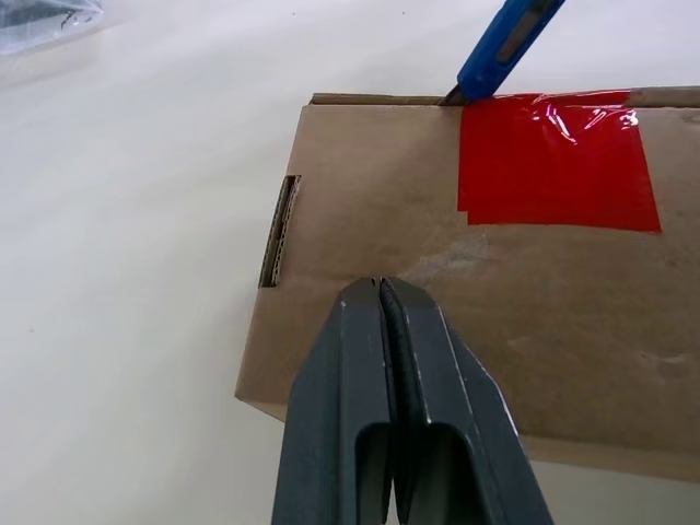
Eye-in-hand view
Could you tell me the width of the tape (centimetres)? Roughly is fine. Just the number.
5
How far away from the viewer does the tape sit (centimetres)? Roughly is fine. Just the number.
11
